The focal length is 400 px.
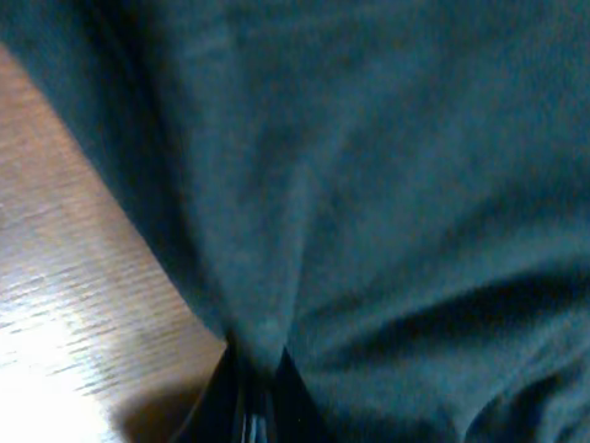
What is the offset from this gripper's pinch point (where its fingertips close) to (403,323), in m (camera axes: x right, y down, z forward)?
(0.037, -0.008, 0.010)

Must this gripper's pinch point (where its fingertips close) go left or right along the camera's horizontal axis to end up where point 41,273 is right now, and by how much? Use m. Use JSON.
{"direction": "left", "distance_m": 0.042}

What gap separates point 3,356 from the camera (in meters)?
0.081

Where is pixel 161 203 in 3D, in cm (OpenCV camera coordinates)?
(-2.7, -0.4, 7.8)

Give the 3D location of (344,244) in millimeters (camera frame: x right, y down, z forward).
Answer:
(11, 5, 93)

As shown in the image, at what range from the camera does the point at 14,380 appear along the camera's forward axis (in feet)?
0.276

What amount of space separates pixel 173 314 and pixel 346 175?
0.049 m

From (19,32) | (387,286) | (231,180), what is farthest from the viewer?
(387,286)

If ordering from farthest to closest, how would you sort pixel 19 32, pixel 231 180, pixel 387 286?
pixel 387 286, pixel 231 180, pixel 19 32

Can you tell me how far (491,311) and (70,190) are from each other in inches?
4.19

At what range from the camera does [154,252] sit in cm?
8.1

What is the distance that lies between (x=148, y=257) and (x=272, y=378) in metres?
0.035

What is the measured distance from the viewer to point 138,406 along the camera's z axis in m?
0.096

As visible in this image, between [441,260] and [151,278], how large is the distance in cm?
6.9

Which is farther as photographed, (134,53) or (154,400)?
(154,400)

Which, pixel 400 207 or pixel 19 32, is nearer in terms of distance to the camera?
pixel 19 32

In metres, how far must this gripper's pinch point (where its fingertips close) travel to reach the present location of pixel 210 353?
0.011

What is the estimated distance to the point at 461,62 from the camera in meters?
0.085

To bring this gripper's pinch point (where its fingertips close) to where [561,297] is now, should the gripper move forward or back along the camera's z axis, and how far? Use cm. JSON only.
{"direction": "forward", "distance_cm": 1.8}

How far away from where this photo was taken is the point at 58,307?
80 millimetres

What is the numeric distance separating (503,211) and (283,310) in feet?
0.193

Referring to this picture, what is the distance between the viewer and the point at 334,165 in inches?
3.38

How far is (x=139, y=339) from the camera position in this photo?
0.088m

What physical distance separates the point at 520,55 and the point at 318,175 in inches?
1.94

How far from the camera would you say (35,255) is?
0.074 meters

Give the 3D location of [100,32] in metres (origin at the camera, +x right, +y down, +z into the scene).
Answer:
(-0.034, -0.033, 0.066)

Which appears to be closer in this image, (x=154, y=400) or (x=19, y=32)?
(x=19, y=32)
